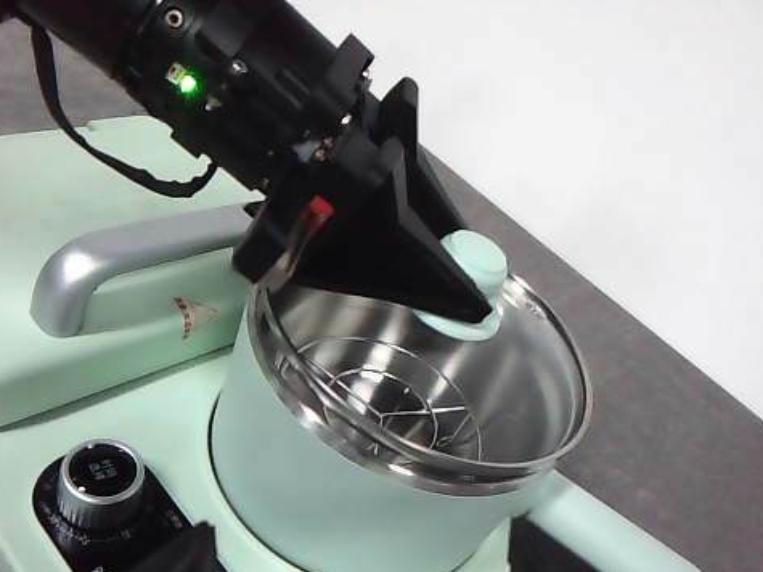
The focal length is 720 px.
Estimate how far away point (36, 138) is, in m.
0.409
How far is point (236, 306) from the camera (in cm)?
37.7
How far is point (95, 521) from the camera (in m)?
0.291
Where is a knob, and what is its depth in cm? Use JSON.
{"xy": [100, 484], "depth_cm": 29.3}
